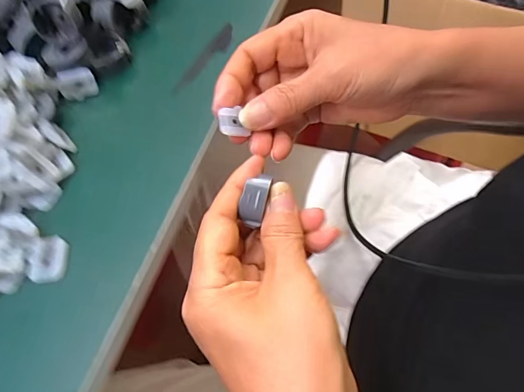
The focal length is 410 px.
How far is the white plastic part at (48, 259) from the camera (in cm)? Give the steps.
Edge pixels: (48, 236), (48, 282)
True size ~ 2.4 cm
Apparent size = 282 - 236 = 46 px
Distance = focal length * true size / apparent size = 410 * 2.4 / 46 = 21.4 cm
